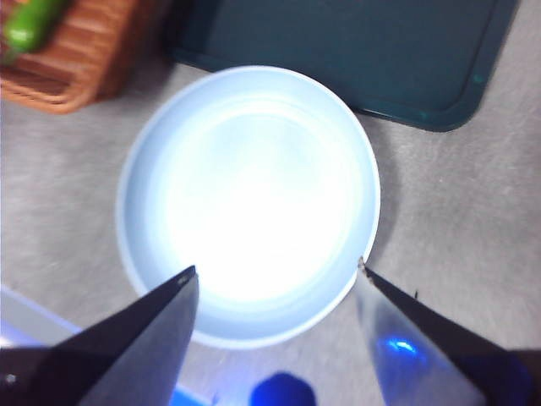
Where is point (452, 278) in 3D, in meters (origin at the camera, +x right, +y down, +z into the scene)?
(0.114, 0.050, 0.249)

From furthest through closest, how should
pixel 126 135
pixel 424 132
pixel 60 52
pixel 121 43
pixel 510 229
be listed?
pixel 60 52 → pixel 126 135 → pixel 121 43 → pixel 424 132 → pixel 510 229

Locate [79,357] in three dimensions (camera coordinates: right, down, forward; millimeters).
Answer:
(-33, 26, 64)

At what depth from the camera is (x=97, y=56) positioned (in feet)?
0.93

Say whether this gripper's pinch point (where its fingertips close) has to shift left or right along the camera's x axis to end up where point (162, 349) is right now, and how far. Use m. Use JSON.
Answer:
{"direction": "left", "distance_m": 0.030}

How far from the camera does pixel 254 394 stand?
27.4cm

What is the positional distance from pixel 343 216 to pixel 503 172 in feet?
0.35

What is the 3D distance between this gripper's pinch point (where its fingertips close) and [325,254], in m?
0.15

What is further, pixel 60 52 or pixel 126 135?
pixel 60 52

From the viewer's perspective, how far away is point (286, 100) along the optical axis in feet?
0.97

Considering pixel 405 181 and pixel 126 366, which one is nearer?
pixel 126 366

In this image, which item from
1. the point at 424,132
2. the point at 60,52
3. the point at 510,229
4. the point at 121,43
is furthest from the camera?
the point at 60,52

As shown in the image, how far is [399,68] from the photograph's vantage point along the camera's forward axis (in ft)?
0.91

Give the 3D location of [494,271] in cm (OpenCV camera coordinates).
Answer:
(13.8, 4.4, 24.3)

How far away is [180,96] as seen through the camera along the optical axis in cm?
30.7

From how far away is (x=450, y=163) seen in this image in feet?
0.85

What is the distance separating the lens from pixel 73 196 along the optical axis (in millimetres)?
346

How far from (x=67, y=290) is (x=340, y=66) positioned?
29.5 cm

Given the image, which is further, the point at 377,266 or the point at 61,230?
the point at 61,230

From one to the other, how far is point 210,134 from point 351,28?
138 millimetres

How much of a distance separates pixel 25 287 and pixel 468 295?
365 millimetres

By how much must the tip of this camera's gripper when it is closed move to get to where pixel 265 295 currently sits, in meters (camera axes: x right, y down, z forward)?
(-0.010, 0.040, 0.159)

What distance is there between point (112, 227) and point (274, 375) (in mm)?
182

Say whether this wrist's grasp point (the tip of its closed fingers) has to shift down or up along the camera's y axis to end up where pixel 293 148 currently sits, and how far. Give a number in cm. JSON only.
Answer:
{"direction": "up", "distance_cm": 7.1}

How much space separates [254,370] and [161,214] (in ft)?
0.47

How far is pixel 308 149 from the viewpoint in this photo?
29.0cm

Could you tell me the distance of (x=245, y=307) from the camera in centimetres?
28.5
